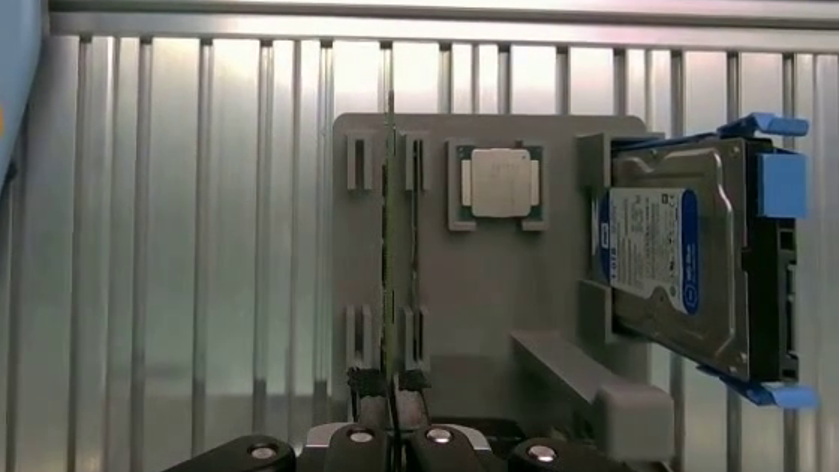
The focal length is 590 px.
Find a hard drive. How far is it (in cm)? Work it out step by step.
Location: (697, 258)
Edge pixels: (694, 138), (699, 363)
Apparent span = √((699 - 694)² + (363 - 138)²) = 225 px
True span ≈ 10.3 cm
Distance = focal length · true span / apparent span = 590 · 10.3 / 225 = 27.0 cm
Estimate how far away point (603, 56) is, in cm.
39.9
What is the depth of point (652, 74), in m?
0.40
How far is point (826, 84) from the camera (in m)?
0.41
